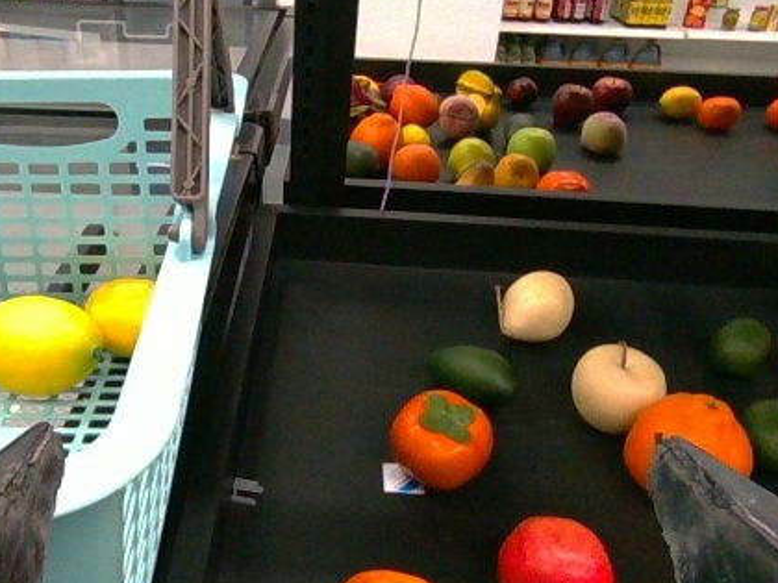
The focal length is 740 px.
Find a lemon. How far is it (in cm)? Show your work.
Location: (37, 345)
Edges: (37, 295), (37, 395)
Apparent size = 395 − 295 = 100 px
Physical size ≈ 6.3 cm
Distance from the camera = focal length × physical size ÷ apparent size = 740 × 6.3 ÷ 100 = 46.6 cm
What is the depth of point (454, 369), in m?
0.727
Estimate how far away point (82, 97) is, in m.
0.475
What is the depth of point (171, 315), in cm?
23.2
